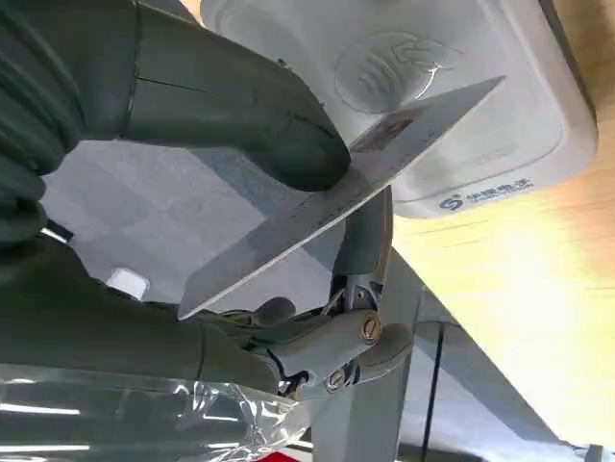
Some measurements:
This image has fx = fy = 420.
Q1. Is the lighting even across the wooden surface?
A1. No, there's a bright glare patch on the wood at the right.

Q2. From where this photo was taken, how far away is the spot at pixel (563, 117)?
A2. About 0.116 m

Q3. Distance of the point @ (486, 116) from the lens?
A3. About 0.124 m

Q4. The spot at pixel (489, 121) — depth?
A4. About 0.125 m

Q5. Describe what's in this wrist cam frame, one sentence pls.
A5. A dark robotic hand holds a thin flat card next to a rounded grey device on a light wooden surface, with a grey floor below.

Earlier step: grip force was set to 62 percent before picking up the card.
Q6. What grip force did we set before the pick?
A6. 62 percent

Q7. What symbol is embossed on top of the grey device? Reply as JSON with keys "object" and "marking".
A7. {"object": "grey device", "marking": "contactless tap symbol with curved waves inside an oval"}

